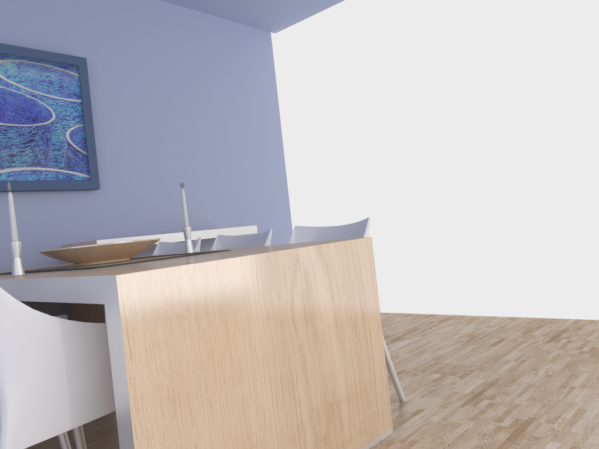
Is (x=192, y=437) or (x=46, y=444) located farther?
(x=46, y=444)

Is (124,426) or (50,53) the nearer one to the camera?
(124,426)

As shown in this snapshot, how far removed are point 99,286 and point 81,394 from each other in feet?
0.87

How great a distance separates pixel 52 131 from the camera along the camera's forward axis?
3.33 metres

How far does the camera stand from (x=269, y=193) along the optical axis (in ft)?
15.8

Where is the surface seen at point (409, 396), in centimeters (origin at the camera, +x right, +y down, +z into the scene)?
(48, 75, 225)

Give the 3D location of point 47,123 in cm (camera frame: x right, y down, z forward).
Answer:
(-161, -65, 331)

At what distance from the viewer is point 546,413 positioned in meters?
1.91

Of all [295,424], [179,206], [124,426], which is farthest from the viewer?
[179,206]

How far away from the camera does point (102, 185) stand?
3620mm

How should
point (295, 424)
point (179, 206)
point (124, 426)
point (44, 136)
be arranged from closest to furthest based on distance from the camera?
1. point (124, 426)
2. point (295, 424)
3. point (44, 136)
4. point (179, 206)

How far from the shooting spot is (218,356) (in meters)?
1.34

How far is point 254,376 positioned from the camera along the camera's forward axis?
143 centimetres

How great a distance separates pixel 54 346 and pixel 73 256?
95 cm

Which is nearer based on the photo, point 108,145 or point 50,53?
point 50,53

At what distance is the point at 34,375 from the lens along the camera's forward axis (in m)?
1.16

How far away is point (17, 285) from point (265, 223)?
10.6ft

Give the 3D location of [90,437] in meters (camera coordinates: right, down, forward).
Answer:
(-0.88, 0.90, 2.18)

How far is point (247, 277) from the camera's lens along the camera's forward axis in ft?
4.72

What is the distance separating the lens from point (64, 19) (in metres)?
3.52

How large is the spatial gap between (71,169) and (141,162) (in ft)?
1.86

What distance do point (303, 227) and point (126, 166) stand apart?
188 cm

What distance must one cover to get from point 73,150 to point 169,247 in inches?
37.0
